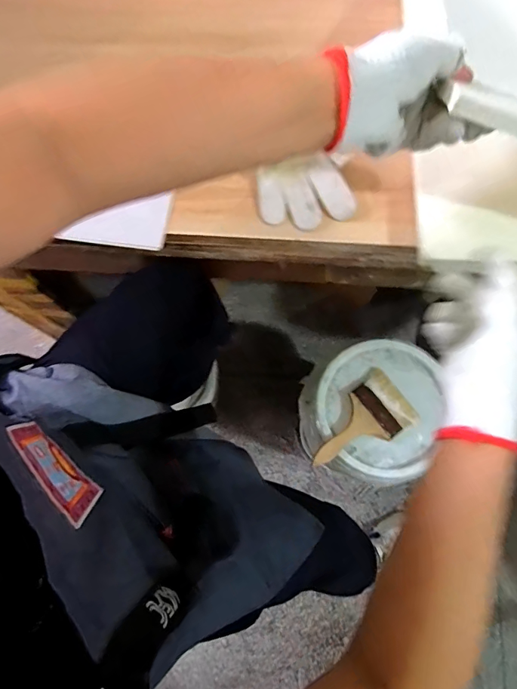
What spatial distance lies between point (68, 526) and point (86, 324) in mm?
371

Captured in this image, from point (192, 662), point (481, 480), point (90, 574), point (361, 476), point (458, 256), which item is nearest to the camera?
point (90, 574)

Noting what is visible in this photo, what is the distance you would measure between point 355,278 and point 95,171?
17.80 inches

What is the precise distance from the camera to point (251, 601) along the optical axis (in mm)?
554

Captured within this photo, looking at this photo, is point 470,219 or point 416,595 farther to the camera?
point 470,219

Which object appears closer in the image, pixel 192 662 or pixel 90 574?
pixel 90 574

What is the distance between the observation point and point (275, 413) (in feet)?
3.958

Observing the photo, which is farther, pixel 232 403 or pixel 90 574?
pixel 232 403

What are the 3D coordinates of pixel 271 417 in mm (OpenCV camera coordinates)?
(38, 211, 1204)

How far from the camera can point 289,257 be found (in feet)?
1.584

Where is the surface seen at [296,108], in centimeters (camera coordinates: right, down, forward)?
(2.6, -15.8, 29.1)

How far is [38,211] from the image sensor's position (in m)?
0.264

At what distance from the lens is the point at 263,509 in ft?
2.093

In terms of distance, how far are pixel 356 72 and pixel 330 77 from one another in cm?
1.9

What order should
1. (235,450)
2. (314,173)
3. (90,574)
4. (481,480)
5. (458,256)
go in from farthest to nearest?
1. (235,450)
2. (314,173)
3. (458,256)
4. (481,480)
5. (90,574)

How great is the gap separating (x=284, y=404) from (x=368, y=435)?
0.490 m

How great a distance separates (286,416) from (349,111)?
97.6cm

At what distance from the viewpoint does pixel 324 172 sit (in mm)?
448

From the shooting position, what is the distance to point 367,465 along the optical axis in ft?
2.374

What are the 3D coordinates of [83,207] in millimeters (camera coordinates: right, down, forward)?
(-114, -89, 285)

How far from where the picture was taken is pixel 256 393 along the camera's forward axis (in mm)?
1229

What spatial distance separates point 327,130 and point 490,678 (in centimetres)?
130.4

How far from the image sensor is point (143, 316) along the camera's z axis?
646 millimetres
